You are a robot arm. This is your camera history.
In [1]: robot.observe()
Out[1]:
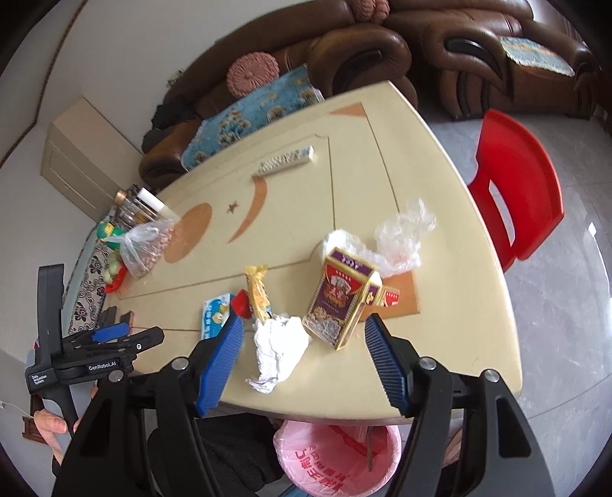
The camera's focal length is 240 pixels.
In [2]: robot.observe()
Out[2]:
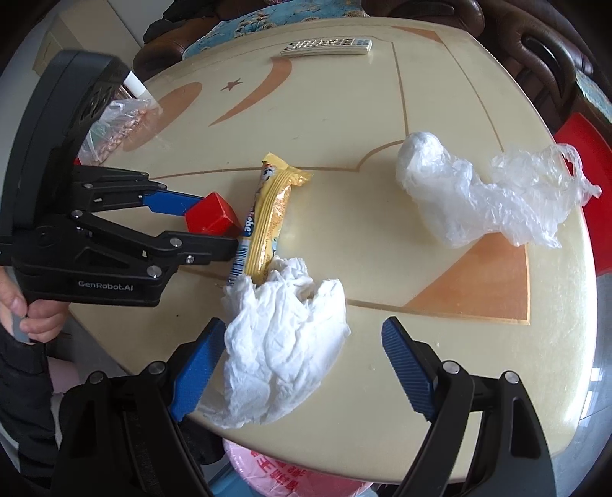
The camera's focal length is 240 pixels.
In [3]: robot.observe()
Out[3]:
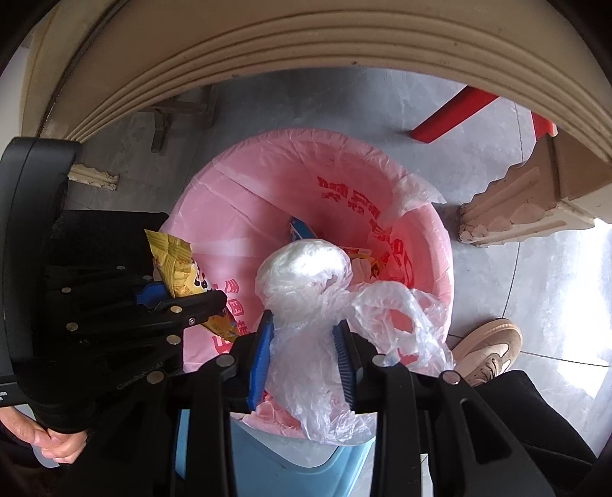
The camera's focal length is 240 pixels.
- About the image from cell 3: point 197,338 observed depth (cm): 22.4
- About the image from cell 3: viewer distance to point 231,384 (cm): 6.7
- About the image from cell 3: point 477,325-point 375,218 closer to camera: point 375,218
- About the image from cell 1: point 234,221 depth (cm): 49.8
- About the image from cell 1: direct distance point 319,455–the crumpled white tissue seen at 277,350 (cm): 44.4
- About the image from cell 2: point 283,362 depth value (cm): 9.4
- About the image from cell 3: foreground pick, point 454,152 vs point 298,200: point 298,200
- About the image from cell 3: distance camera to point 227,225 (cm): 26.2
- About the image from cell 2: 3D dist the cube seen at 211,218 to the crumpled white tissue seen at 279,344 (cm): 9.8
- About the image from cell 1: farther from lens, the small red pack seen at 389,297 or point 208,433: point 208,433
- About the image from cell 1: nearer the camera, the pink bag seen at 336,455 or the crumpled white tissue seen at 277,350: crumpled white tissue
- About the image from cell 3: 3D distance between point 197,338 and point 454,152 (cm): 52.4
